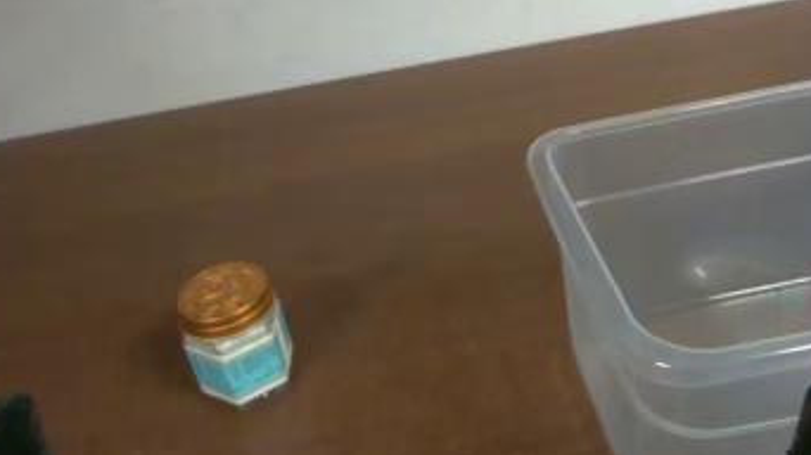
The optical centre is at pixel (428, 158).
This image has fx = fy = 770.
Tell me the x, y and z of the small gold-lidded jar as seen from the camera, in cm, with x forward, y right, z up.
(31.5, -7.7, -7.5)
